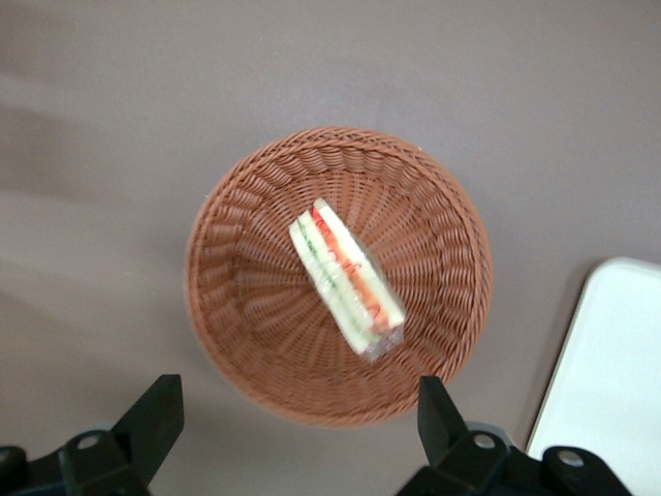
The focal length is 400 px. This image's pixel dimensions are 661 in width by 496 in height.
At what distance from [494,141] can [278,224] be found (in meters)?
0.24

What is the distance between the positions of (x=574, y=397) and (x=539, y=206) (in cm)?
22.3

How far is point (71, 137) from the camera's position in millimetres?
417

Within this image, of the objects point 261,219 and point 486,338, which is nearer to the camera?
point 261,219

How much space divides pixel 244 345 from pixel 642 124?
1.546ft

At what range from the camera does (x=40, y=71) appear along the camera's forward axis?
1.336 ft

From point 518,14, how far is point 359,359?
0.39 m

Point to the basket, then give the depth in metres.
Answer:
(271,329), 0.433 metres

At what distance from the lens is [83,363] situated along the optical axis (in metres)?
0.46

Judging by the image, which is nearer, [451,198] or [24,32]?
[451,198]

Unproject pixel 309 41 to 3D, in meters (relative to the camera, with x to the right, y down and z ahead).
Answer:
(-0.024, -0.212, 0.400)

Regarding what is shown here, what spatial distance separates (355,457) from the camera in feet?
1.54

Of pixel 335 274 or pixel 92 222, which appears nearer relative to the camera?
pixel 335 274

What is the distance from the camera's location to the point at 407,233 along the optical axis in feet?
1.37

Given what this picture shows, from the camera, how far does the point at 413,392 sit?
0.40 m

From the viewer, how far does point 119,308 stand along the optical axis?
17.51 inches

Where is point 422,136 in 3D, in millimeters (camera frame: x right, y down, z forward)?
(92, -120, 413)

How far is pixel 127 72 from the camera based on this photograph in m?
0.41
